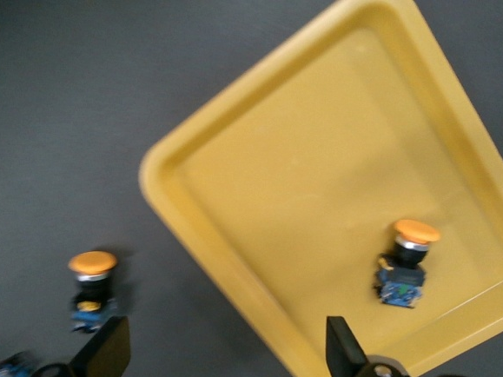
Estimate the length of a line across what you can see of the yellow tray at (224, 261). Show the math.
Real size ≈ 26.5 cm
Edge pixels: (238, 310), (480, 120)
Size in pixels = sqrt((480 - 238)^2 + (310 - 120)^2) = 308 px
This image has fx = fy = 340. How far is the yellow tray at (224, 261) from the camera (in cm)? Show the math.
Distance = focal length * real size / size in pixels = 340 * 26.5 / 308 = 29.3 cm
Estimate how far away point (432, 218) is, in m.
0.322
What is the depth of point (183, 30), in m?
0.290
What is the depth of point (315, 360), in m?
0.360
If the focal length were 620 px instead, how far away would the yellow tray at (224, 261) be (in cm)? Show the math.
Distance = focal length * real size / size in pixels = 620 * 26.5 / 308 = 53.3 cm
